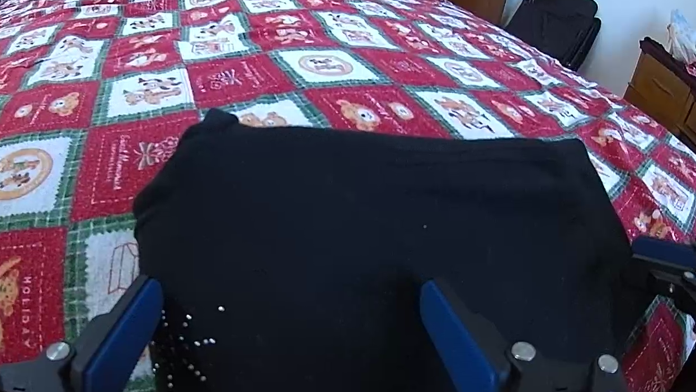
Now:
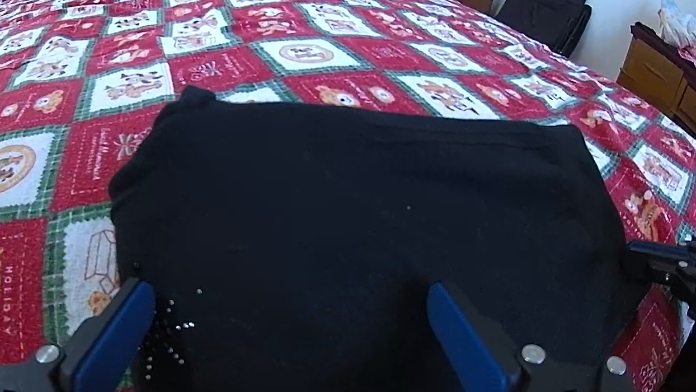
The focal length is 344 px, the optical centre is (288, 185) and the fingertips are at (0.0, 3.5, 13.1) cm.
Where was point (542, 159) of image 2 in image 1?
[548, 174]
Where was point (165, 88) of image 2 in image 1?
[184, 95]
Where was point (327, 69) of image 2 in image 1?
[347, 83]
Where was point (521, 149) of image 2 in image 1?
[529, 164]
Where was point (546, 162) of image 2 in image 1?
[552, 176]
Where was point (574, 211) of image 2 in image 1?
[580, 224]
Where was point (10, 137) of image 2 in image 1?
[25, 140]
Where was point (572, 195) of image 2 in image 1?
[577, 209]
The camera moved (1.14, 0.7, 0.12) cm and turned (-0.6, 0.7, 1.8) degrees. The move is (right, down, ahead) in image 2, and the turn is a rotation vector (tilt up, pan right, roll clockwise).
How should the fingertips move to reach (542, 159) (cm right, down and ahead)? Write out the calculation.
In image 1: (548, 174)
Lens distortion: too large to triangulate
Estimated depth ≈ 16.2 cm
Right of the camera ≈ 15.0 cm
Down from the camera ≈ -1.5 cm
From the fingertips = (right, down, depth) - fingertips = (15.0, -1.5, 16.2) - (0.0, 3.5, 13.1) = (15.0, -5.0, 3.1) cm
If I closed now, would that point be between the fingertips? no
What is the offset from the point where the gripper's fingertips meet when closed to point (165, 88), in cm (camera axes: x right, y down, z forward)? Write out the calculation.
In image 1: (184, 95)
Lens distortion: too large to triangulate
Estimated depth ≈ 26.4 cm
Right of the camera ≈ -10.2 cm
Down from the camera ≈ -8.1 cm
From the fingertips = (right, down, depth) - fingertips = (-10.2, -8.1, 26.4) - (0.0, 3.5, 13.1) = (-10.2, -11.6, 13.3) cm
If I closed now, would that point be between the fingertips? no
